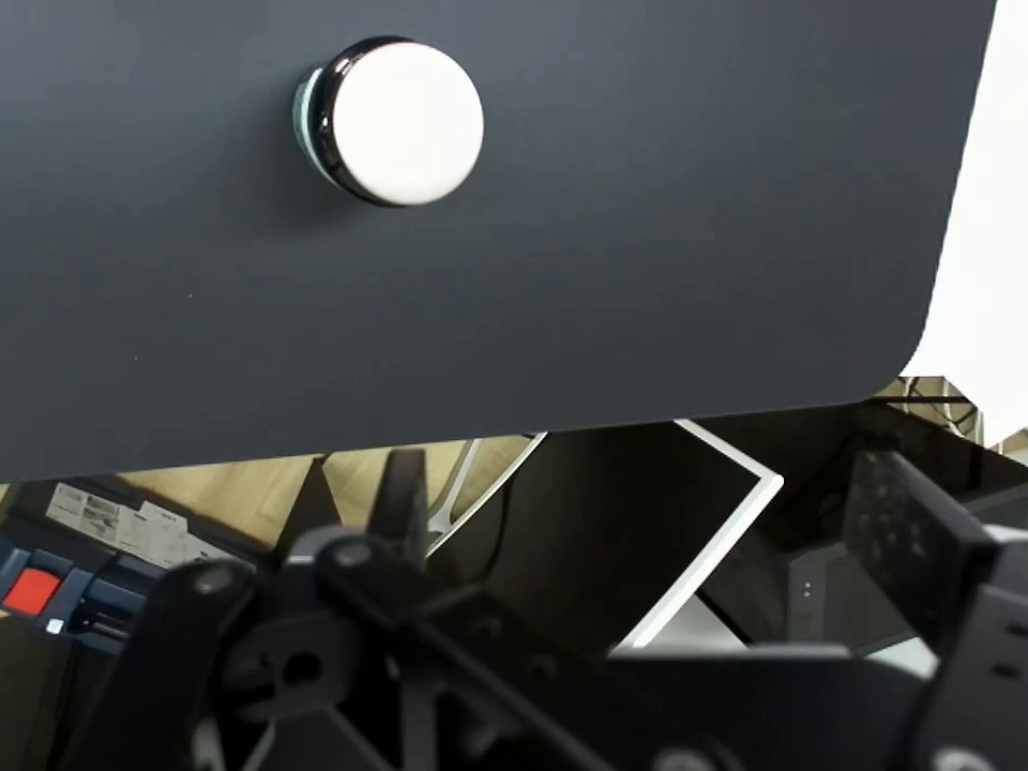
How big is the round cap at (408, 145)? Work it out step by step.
Real size ~ 5.5 cm
Edges: (401, 42), (413, 205)
Apparent size = sqrt((413 - 401)**2 + (205 - 42)**2) = 163 px
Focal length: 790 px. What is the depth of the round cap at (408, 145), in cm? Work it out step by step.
Distance from the camera = focal length * real size / apparent size = 790 * 5.5 / 163 = 26.7 cm
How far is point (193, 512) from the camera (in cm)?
118.8
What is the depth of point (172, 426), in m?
0.400
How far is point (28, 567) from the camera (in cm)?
86.9
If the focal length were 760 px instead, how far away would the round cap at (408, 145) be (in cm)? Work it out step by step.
Distance from the camera = focal length * real size / apparent size = 760 * 5.5 / 163 = 25.6 cm
